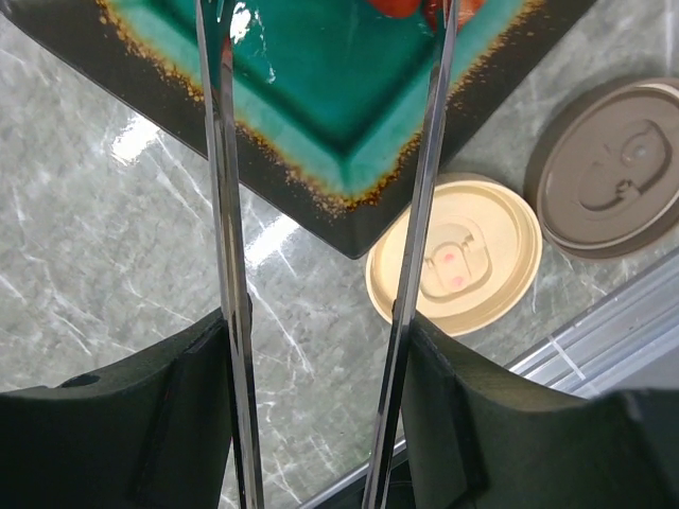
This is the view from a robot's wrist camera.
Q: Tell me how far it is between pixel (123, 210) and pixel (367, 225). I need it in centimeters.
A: 14.7 centimeters
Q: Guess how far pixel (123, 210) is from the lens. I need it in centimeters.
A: 24.9 centimeters
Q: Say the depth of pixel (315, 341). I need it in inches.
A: 12.3 inches
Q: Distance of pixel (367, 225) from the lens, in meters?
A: 0.245 meters
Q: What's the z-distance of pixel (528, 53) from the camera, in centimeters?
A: 20.9 centimeters
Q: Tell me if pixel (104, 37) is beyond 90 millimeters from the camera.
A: yes
